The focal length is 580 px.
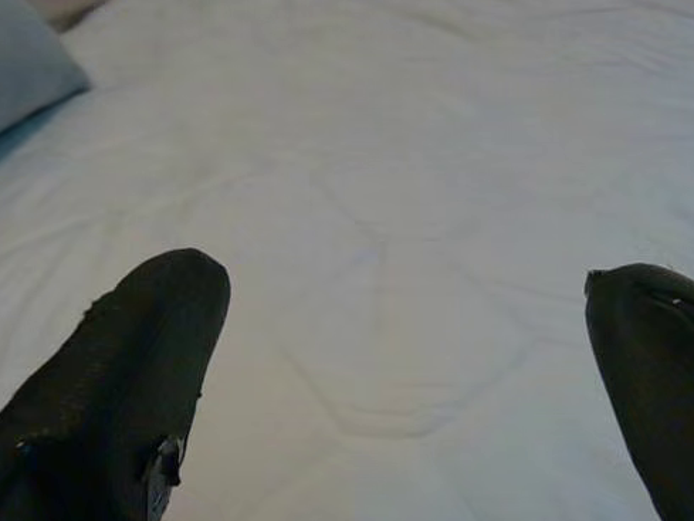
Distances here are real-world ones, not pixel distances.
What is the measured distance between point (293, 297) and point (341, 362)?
5.6cm

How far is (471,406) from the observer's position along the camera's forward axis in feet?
0.936

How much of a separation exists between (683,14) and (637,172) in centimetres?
33.7

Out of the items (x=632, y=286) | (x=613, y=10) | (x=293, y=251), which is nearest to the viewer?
(x=632, y=286)

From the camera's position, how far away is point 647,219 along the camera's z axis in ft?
1.229

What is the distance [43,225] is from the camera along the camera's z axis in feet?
1.317

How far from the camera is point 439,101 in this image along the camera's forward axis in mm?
513

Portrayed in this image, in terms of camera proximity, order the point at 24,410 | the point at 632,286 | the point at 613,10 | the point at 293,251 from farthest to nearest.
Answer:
the point at 613,10 → the point at 293,251 → the point at 632,286 → the point at 24,410

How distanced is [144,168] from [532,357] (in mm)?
319

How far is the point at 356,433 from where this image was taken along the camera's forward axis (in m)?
0.280

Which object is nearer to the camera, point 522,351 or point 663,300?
point 663,300

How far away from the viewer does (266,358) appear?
312mm

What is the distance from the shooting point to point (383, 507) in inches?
10.26

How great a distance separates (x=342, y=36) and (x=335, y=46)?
0.028 metres

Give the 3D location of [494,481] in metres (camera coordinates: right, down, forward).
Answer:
(0.066, 0.099, 0.262)

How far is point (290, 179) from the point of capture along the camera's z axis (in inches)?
17.03

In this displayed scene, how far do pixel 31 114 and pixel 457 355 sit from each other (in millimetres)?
431

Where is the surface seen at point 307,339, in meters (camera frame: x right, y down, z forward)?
(-0.021, 0.043, 0.319)

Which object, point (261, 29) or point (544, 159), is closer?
point (544, 159)

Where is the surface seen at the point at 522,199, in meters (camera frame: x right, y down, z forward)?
(0.122, -0.042, 0.399)

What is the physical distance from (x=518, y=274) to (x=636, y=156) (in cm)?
16.5

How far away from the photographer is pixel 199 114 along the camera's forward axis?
517mm

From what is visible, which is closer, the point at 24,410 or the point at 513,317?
the point at 24,410
